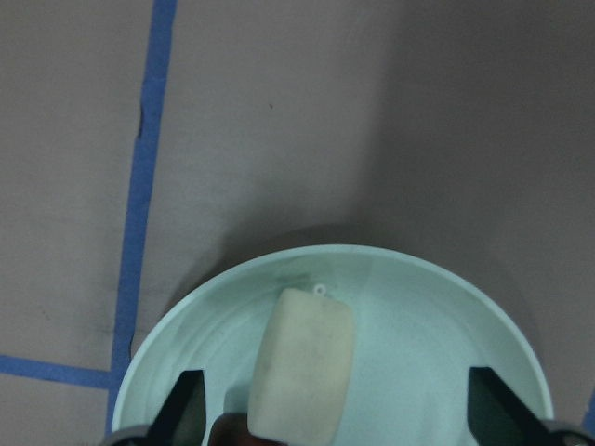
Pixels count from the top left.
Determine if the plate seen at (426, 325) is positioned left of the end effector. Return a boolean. false
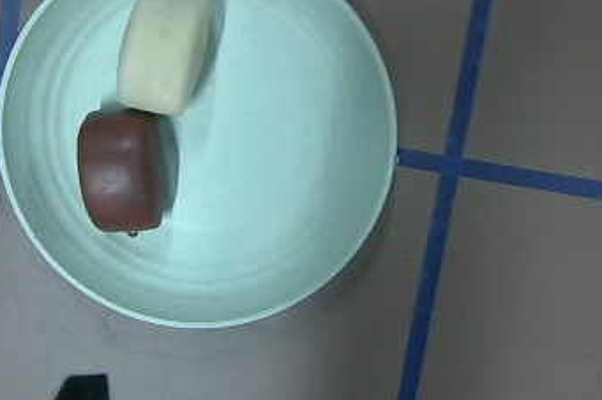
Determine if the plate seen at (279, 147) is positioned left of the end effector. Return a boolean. true
